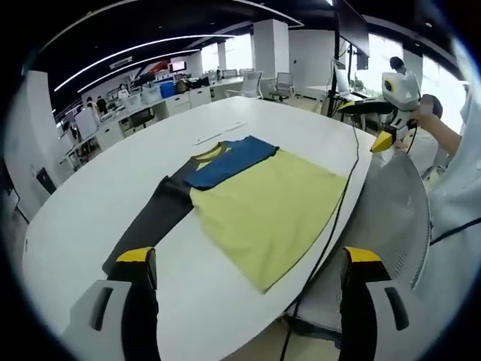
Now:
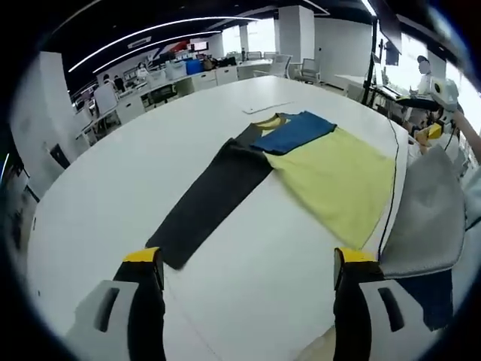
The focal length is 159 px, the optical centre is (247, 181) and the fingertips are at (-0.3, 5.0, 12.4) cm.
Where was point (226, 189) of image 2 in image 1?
[155, 225]
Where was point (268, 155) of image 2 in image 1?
[194, 191]
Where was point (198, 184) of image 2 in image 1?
[137, 220]
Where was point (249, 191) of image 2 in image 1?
[170, 228]
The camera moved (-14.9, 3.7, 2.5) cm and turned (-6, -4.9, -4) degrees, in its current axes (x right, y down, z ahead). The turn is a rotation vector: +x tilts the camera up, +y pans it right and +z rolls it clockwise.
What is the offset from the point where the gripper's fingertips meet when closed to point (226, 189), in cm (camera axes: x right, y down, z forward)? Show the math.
In image 1: (155, 225)
Lens distortion: too large to triangulate
Estimated depth ~ 31.6 cm
Right of the camera = (x - centre x) * depth / focal length = (226 - 247) * 31.6 / 159 = -4.2 cm
Down from the camera = (y - centre y) * depth / focal length = (189 - 181) * 31.6 / 159 = 1.6 cm
Offset = (right, down, depth) - fingertips = (-4.2, 1.6, 31.6) - (-0.3, 5.0, 12.4) = (-3.9, -3.4, 19.2) cm
Would the fingertips close on that exact spot? no
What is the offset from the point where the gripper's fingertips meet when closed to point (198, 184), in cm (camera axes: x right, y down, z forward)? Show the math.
In image 1: (137, 220)
Lens distortion: too large to triangulate
Estimated depth ~ 33.0 cm
Right of the camera ~ -10.4 cm
Down from the camera ~ 0.6 cm
Offset = (right, down, depth) - fingertips = (-10.4, 0.6, 33.0) - (-0.3, 5.0, 12.4) = (-10.1, -4.4, 20.6) cm
Would the fingertips close on that exact spot? no
